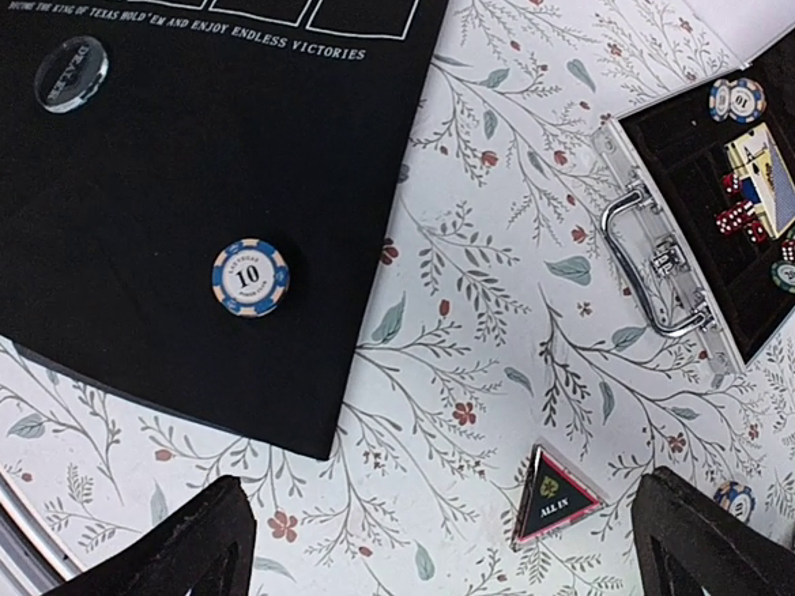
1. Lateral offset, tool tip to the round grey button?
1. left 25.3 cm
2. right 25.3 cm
1. left 25.3 cm
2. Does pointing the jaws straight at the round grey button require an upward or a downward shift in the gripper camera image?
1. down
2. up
2. up
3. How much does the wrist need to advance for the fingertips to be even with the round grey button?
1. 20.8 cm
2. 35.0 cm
1. 20.8 cm
